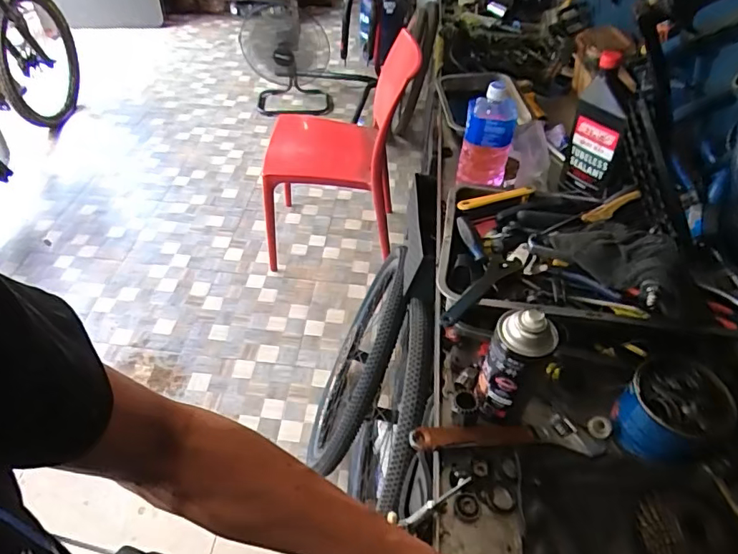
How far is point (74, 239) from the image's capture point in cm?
202.5

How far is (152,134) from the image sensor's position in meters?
2.631

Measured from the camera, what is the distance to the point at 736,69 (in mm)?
731

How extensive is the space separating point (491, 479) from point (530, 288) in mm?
261

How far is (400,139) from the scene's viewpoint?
2.738m

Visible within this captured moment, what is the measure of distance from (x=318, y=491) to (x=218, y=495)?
0.079m

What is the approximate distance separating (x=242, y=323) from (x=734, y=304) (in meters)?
1.515

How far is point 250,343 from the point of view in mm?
1792

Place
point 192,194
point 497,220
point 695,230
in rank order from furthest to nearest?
point 192,194, point 497,220, point 695,230

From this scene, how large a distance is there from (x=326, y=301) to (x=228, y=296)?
392 mm

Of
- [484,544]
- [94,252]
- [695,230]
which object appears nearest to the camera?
[484,544]

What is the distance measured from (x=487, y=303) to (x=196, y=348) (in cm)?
136.2

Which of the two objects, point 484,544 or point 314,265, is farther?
point 314,265

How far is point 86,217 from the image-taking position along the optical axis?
2.138 meters

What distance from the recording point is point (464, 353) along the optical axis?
2.372ft

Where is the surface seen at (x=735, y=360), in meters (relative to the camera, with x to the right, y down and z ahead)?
(0.476, 0.108, 0.682)

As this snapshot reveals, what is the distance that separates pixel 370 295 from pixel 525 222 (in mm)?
889

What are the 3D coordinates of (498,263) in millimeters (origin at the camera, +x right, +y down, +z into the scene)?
(185, -20, 732)

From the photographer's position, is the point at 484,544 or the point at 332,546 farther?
the point at 484,544

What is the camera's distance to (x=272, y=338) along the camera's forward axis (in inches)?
71.13

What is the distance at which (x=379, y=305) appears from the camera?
155.2 centimetres

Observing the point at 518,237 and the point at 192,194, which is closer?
the point at 518,237

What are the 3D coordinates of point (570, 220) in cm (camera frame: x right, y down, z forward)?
(29.4, -8.3, 75.2)
